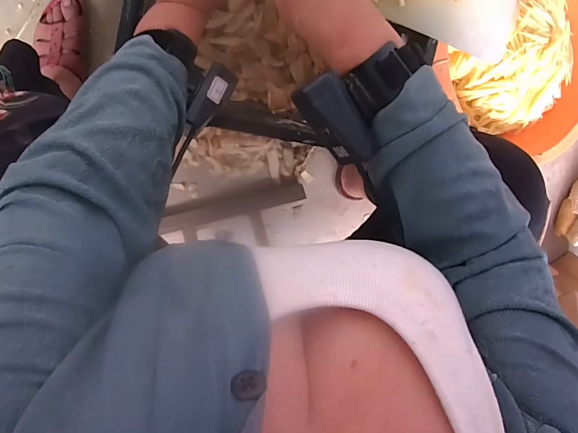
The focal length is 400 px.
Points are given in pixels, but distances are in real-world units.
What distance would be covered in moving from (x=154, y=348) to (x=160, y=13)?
11.38 inches

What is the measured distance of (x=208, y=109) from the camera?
0.335 meters

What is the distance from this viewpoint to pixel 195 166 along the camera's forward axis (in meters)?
0.713

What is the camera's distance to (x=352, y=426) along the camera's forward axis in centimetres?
17.4

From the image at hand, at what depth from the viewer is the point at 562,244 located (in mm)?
1093

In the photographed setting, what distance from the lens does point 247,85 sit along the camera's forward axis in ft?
1.698

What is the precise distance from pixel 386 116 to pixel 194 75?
170mm

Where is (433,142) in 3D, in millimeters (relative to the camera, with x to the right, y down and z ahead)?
(105, -51, 272)

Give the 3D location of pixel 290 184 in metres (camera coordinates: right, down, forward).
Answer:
(0.003, -0.062, 0.773)

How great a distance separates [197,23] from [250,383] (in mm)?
309

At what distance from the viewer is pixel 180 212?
29.06 inches

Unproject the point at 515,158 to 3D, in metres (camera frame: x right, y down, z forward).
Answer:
(0.225, -0.051, 0.346)

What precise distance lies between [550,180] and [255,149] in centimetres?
84.6

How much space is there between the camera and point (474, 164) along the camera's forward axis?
0.892 feet

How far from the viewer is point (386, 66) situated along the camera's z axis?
26.2cm

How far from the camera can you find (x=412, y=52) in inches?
10.85

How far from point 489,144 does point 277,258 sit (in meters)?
0.246
